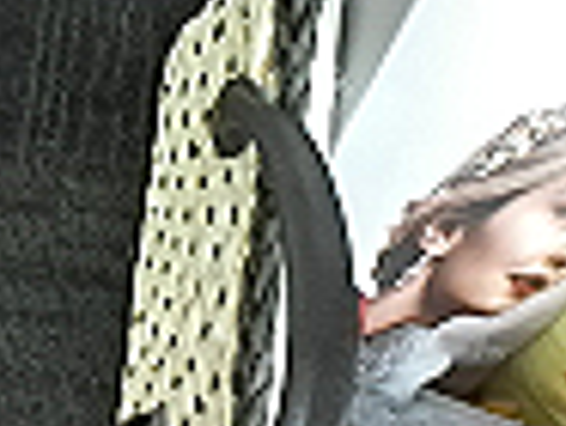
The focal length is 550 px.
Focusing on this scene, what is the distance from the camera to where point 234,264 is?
0.581 ft

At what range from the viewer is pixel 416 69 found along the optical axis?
16.1 cm

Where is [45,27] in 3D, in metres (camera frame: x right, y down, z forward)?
(-0.129, -0.101, 0.284)

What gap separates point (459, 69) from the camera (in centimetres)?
16.4

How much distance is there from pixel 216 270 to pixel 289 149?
0.256 ft

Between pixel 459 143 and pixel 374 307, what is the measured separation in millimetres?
86

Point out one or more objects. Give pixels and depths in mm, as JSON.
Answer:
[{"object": "curved dark handle", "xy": [307, 276], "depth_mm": 112}, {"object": "basket", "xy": [197, 216], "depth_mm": 227}]

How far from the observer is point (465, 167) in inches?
7.50

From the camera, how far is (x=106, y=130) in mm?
301

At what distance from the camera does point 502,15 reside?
15.6cm

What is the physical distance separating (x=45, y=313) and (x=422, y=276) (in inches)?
7.96

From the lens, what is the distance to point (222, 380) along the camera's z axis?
178 millimetres

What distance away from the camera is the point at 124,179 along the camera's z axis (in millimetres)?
306

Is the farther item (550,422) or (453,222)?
(550,422)

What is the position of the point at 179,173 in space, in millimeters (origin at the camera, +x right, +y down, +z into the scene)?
(-50, -19, 257)

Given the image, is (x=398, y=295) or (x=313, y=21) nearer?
(x=313, y=21)

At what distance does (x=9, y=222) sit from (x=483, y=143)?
0.235 meters
